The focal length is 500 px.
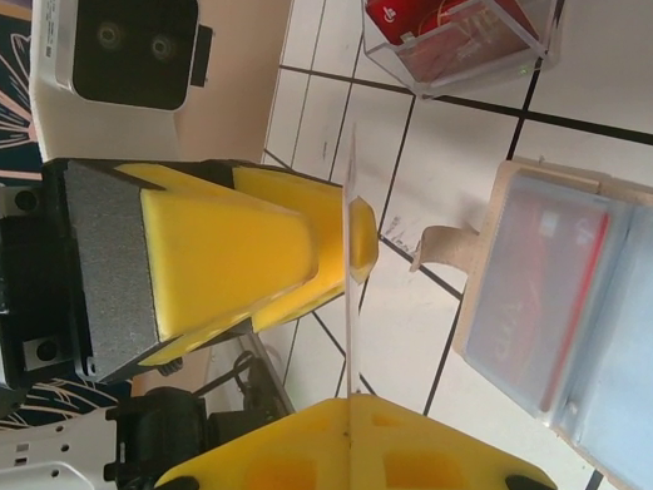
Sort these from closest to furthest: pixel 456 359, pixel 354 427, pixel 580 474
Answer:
pixel 354 427
pixel 580 474
pixel 456 359

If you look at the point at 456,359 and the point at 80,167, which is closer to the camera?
the point at 80,167

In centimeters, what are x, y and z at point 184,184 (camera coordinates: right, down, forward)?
(-3.4, -1.5, 12.1)

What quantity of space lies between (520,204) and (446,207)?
2.47 inches

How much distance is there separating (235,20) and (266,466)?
2.060 feet

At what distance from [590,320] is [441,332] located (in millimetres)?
103

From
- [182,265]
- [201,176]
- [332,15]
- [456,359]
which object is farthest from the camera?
[332,15]

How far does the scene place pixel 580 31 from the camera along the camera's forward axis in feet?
0.69

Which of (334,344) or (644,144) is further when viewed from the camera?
(334,344)

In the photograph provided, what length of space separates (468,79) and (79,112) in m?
0.20

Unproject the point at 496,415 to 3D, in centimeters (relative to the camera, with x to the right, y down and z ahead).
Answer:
(8.3, 8.3, 23.8)

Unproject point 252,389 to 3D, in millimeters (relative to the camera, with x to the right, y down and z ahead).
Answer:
(-80, 156, 537)

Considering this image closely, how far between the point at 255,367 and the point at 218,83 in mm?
354

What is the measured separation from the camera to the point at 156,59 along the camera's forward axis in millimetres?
166

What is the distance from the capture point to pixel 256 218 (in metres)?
0.11

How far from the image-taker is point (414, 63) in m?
0.28

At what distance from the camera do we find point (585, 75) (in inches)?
8.09

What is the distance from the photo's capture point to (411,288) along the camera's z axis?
309 millimetres

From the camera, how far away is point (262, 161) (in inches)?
23.98

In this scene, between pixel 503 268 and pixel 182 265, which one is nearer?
pixel 182 265

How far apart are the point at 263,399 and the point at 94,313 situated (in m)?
0.41

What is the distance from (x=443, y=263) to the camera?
0.28 m

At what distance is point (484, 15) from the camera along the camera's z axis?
0.21 m
